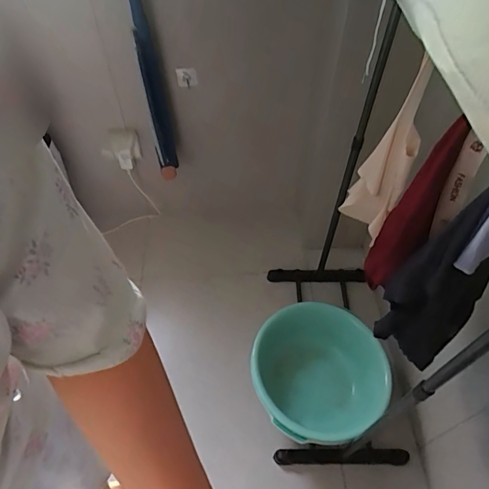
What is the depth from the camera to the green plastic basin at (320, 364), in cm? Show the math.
Edges: (323, 302), (323, 445)
True size across the line of sight ≈ 41.2 cm
Apparent size = 445 - 302 = 143 px
Focal length ≈ 410 px
Distance from the camera = focal length * true size / apparent size = 410 * 41.2 / 143 = 118.1 cm
